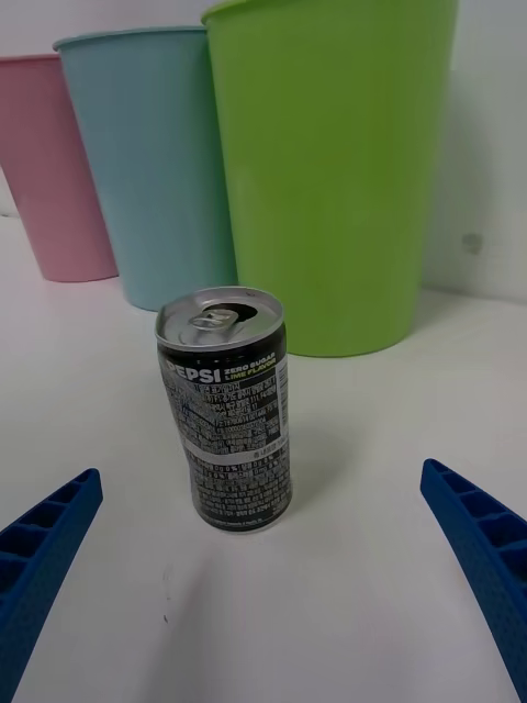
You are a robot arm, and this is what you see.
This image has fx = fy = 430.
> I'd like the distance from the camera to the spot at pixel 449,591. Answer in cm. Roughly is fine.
17 centimeters
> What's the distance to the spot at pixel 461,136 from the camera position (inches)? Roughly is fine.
14 inches
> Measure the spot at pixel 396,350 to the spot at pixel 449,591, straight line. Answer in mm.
189 millimeters
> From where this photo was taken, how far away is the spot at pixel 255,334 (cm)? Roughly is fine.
16 centimeters
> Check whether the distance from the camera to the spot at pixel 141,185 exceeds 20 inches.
no
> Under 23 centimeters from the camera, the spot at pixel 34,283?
no
